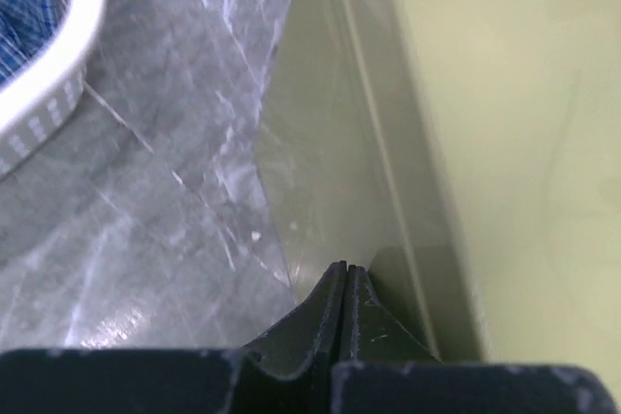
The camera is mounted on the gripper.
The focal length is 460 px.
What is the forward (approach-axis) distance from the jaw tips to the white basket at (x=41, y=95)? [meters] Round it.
About 0.06 m, forward only.
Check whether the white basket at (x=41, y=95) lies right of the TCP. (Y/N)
N
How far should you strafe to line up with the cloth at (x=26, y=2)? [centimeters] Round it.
Looks like 16 cm to the left.
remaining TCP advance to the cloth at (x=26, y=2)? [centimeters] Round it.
14 cm forward.
